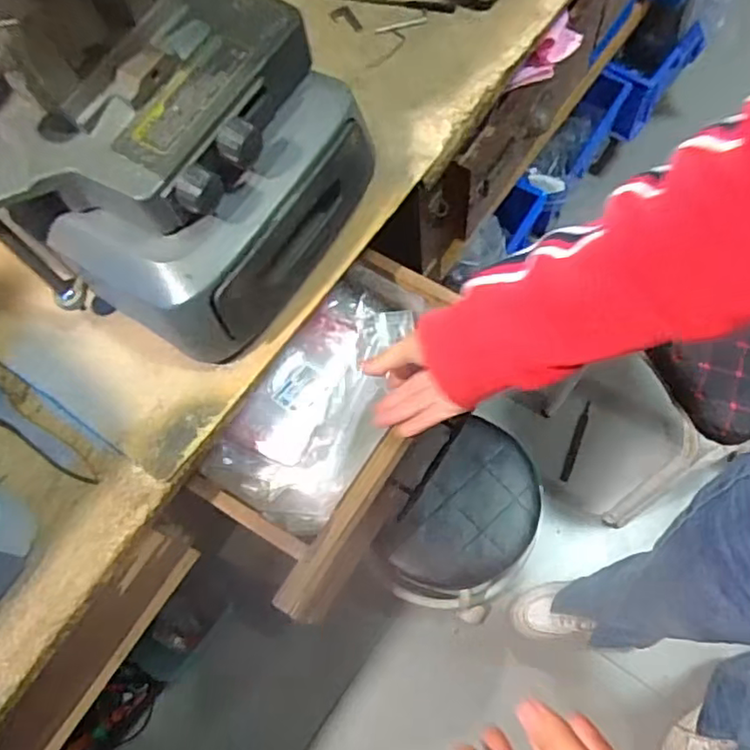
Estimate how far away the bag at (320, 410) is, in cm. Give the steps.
Endpoints: (388, 305), (253, 509)
Real span ≈ 23.0 cm
Span in pixels = √((388 − 253)² + (509 − 305)²) = 245 px
Focal length ≈ 630 px
Depth = focal length × real span ÷ span in pixels = 630 × 23.0 ÷ 245 = 59.1 cm
